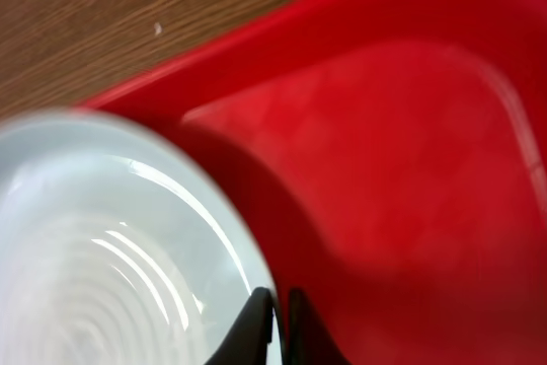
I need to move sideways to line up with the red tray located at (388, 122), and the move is 0.036 meters right.
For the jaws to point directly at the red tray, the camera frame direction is up.
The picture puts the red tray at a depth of 0.107 meters.
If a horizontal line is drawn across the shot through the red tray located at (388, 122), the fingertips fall below it.
